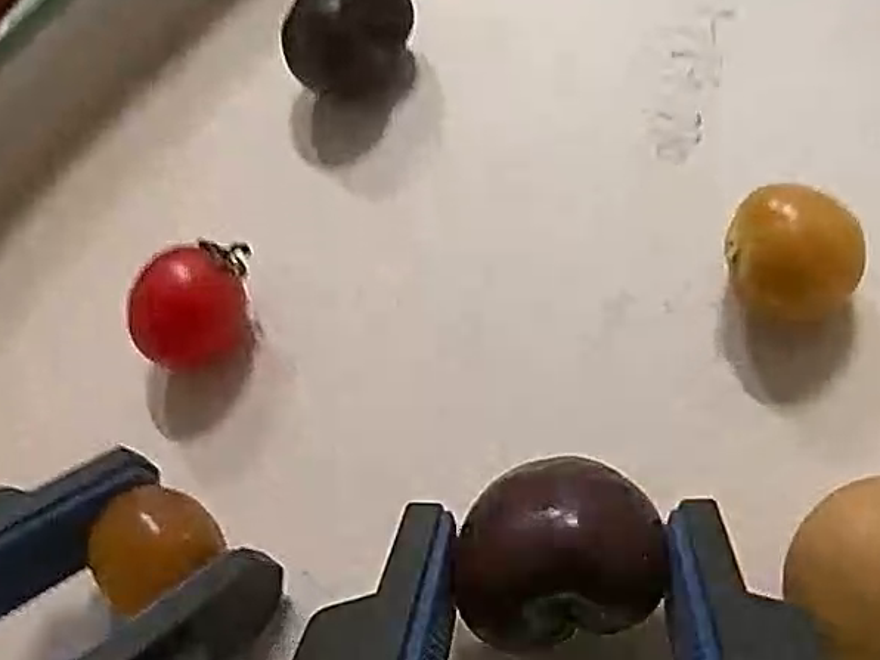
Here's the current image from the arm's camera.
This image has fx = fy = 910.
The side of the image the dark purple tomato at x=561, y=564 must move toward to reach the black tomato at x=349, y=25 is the left.
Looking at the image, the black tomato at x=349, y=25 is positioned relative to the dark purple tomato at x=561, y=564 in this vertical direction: up.
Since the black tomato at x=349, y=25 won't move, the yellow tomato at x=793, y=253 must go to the left in the image to meet it.
